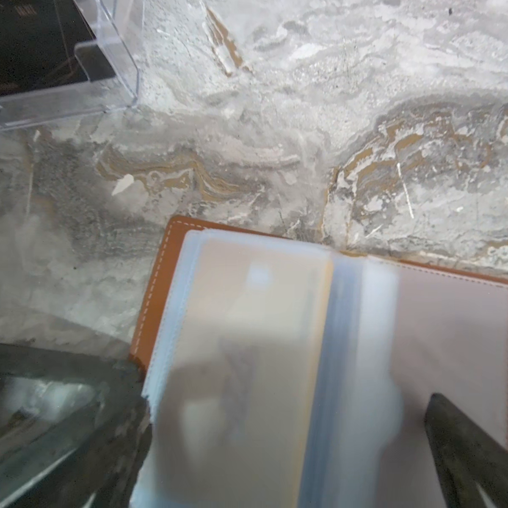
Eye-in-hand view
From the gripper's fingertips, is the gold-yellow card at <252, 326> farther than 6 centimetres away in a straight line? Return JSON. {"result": false}
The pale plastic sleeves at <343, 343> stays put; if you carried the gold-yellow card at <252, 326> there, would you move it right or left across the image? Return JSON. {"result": "right"}
